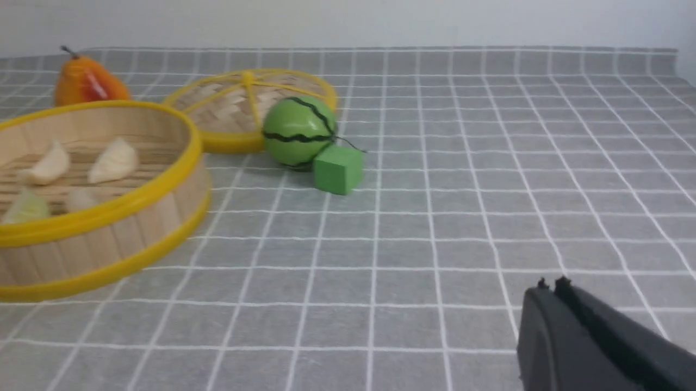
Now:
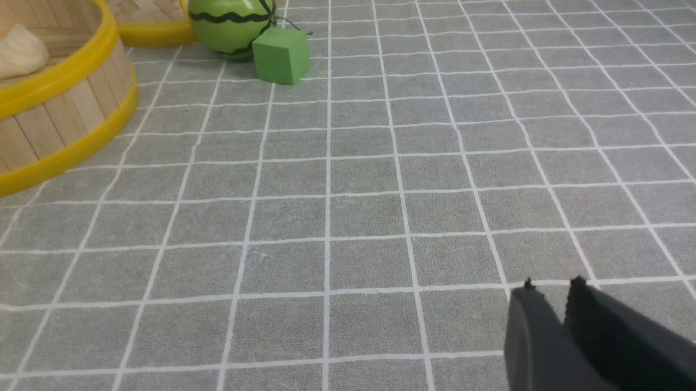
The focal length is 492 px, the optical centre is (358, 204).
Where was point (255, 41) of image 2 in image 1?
[317, 158]
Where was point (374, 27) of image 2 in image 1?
[421, 142]
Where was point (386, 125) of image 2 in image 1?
[428, 238]
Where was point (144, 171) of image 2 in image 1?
[211, 273]
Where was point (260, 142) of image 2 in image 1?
[313, 249]
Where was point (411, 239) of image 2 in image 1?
[449, 356]
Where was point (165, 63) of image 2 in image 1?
[235, 170]
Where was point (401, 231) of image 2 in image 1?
[439, 347]
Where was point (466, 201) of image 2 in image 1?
[502, 320]
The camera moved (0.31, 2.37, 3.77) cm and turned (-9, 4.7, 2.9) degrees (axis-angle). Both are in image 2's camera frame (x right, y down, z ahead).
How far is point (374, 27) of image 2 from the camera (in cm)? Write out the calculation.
Same point in image 1: (421, 142)
Lens distortion: small
Corrected for the turn = (421, 142) rotated by (9, -4.7, -2.9) degrees = (376, 60)
Shift in y = 60 − 27 = 33 px
Pixels from centre = 60 − 204 = -144 px
Depth = (focal length × move down − pixels from centre × move ahead) ÷ shift = (492 × 2.37 − (-144) × 3.77) ÷ 33 = (1166.04 − (-542.88)) ÷ 33 = 1708.92 ÷ 33 = 51.8 cm
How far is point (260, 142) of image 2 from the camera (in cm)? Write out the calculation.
Same point in image 1: (313, 249)
Lens distortion: small
Corrected for the turn = (313, 249) rotated by (9, -4.7, -2.9) degrees = (272, 175)
Shift in y = 175 − 142 = 33 px
Pixels from centre = 175 − 204 = -29 px
Depth = (focal length × move down − pixels from centre × move ahead) ÷ shift = (492 × 2.37 − (-29) × 3.77) ÷ 33 = (1166.04 − (-109.33)) ÷ 33 = 1275.37 ÷ 33 = 38.6 cm
